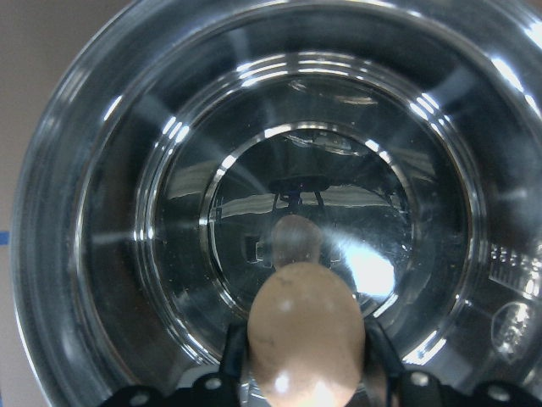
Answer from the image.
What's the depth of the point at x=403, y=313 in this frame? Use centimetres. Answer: ~24.5 cm
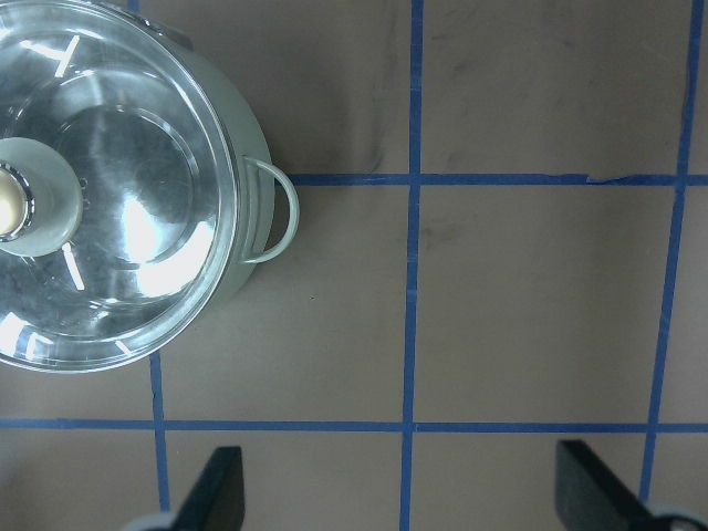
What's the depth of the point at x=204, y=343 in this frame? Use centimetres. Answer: ~48.8 cm
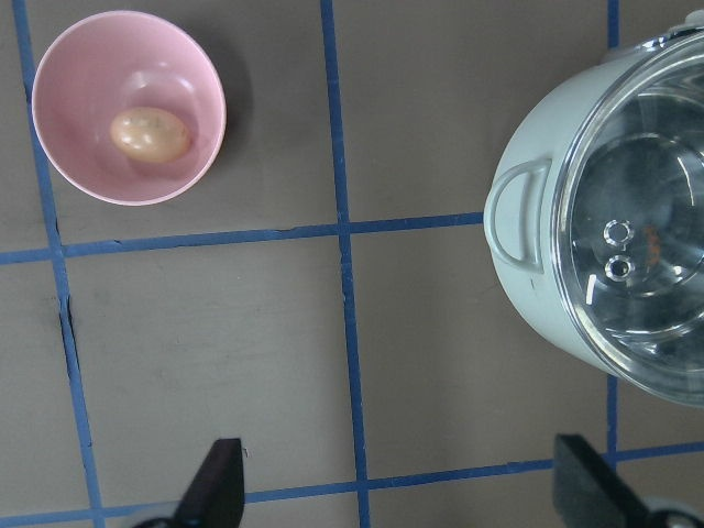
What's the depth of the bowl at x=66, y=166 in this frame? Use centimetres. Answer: ~36.4 cm
